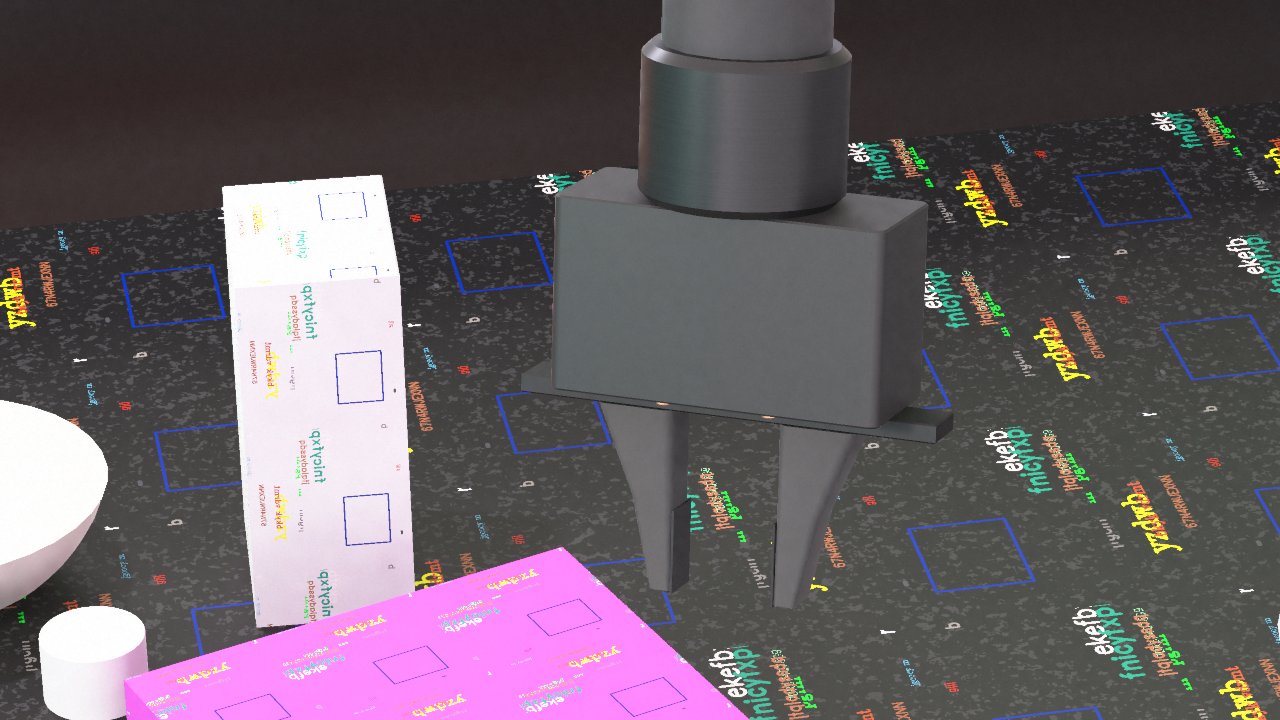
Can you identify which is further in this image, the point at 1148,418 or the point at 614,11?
the point at 614,11

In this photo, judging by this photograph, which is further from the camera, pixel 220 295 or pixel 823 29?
pixel 220 295

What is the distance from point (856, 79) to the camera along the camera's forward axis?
2659 millimetres

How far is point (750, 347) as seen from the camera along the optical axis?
1.578 m

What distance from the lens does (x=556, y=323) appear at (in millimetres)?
1599

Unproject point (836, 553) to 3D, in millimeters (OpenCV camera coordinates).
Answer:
(82, 81, 2210)

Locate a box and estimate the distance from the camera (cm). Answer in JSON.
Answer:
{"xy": [319, 396], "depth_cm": 211.8}

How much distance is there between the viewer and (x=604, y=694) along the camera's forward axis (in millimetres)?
2013

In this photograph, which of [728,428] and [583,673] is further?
[728,428]

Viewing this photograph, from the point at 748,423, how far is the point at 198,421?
242mm

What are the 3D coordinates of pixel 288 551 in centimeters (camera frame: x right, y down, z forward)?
(-14.3, 7.8, 215.1)

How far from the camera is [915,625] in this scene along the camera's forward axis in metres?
2.158

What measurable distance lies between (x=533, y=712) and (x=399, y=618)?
0.088m

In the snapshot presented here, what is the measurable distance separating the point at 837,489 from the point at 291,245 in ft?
1.842

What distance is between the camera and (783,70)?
155.2 cm

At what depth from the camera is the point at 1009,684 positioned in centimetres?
211.7

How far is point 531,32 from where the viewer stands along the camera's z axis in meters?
2.614

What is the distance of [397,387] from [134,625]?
14.2cm
